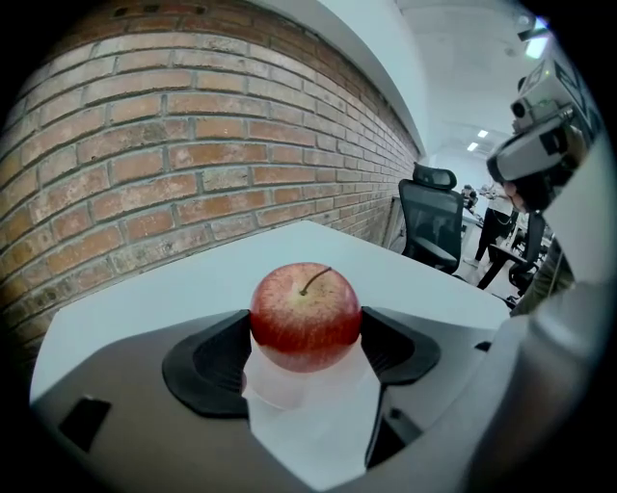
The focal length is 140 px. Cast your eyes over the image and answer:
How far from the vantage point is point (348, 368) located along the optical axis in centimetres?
12.7

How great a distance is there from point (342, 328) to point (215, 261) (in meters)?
0.299

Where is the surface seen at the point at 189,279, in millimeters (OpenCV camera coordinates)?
(-219, 66, 222)

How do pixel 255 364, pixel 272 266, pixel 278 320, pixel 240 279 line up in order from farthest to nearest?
1. pixel 272 266
2. pixel 240 279
3. pixel 255 364
4. pixel 278 320

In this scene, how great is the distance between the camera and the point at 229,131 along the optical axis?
9.94 inches

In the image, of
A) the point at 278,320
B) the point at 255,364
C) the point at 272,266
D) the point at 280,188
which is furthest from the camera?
the point at 280,188

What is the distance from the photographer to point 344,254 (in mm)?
319

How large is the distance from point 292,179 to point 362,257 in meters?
0.305

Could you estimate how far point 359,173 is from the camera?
2.243ft

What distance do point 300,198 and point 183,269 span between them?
15.00 inches

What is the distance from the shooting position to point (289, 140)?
0.363m

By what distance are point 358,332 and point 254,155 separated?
39.7 centimetres

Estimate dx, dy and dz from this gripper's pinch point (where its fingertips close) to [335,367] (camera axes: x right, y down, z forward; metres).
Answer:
(0.022, 0.082, 0.020)

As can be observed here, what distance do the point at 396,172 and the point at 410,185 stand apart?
56.4 centimetres

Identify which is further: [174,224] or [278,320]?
[174,224]

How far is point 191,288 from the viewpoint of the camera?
20.6 centimetres

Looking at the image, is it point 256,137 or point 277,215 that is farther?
point 277,215

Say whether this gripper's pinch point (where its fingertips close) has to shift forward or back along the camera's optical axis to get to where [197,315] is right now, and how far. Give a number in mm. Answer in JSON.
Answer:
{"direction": "forward", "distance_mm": 55}

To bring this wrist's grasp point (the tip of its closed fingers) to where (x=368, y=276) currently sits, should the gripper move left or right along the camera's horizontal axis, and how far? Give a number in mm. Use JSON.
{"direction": "right", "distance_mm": 105}

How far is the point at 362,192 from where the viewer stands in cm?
77.1

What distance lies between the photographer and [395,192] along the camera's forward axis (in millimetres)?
1301

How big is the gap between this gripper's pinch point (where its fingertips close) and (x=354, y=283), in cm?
15.0

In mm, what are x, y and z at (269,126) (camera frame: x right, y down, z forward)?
(-98, -305, 309)

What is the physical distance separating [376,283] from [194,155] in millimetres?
433

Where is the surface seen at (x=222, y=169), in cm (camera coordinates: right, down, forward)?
(-19.0, -16.6, 27.7)

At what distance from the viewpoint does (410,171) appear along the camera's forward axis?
1.643 metres

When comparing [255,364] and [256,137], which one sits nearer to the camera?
[255,364]
